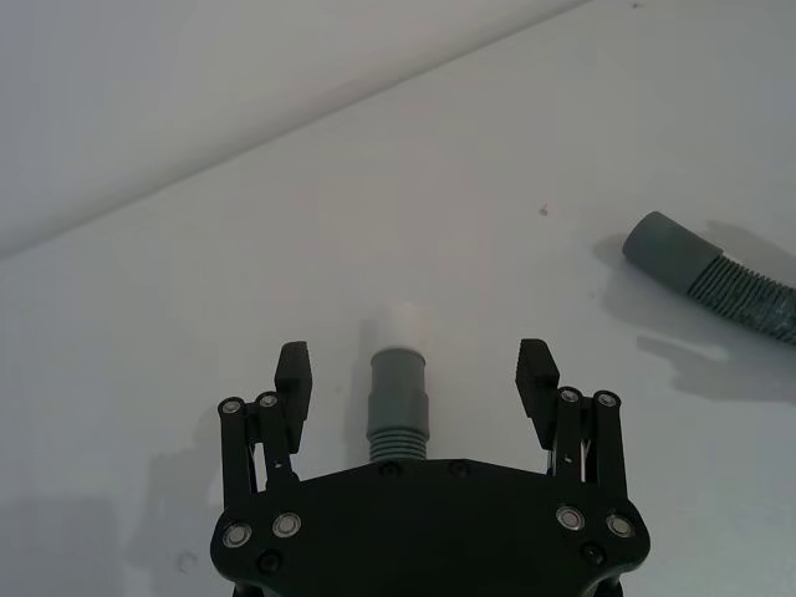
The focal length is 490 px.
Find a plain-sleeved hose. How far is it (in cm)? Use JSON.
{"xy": [678, 258], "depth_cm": 25.5}
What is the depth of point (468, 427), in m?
0.222
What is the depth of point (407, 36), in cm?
37.9
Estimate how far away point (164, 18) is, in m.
0.270
